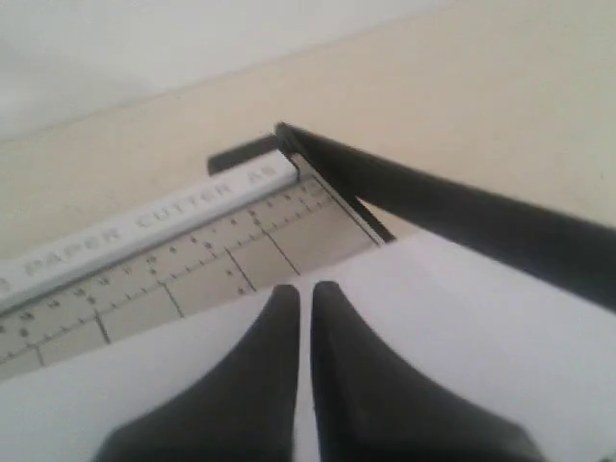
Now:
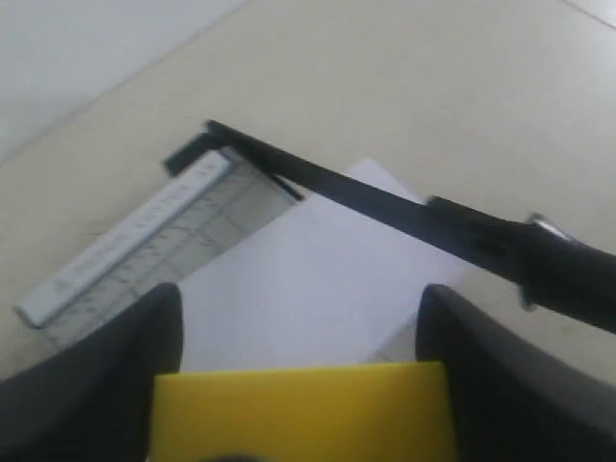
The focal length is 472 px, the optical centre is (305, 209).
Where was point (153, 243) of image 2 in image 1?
[155, 254]
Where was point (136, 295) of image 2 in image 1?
[101, 325]
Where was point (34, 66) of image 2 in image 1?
[88, 29]
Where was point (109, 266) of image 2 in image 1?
[78, 272]
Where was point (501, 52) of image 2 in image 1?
out of view
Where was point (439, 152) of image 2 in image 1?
hidden
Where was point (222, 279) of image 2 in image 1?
[243, 333]
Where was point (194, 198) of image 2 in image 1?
[234, 207]
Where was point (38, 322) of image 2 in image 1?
out of view
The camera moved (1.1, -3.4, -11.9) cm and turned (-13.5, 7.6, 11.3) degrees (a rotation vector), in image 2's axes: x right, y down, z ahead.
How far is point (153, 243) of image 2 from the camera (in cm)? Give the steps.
Match in image 1: (155, 254)
Lens distortion: small
Without the rotation = (155, 254) rotated by (13.5, -7.6, -11.3) degrees = (85, 179)
Disparity in x = 85 − 153 = -68 px
Pixels from centre = 85 − 305 = -220 px
Depth = (focal length × move right − pixels from centre × move ahead) / disparity = (472 × 1.1 − (-220) × (-11.9)) / (-68) = (519.2 − 2618) / (-68) = -2098.8 / (-68) = 30.9 cm
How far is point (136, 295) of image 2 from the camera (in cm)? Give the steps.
Match in image 1: (101, 325)
Lens distortion: small
Without the rotation = (101, 325) rotated by (13.5, -7.6, -11.3) degrees = (49, 260)
Disparity in x = 49 − 136 = -87 px
Pixels from centre = 49 − 305 = -256 px
Depth = (focal length × move right − pixels from centre × move ahead) / disparity = (472 × 1.1 − (-256) × (-11.9)) / (-87) = (519.2 − 3046.4) / (-87) = -2527.2 / (-87) = 29.0 cm
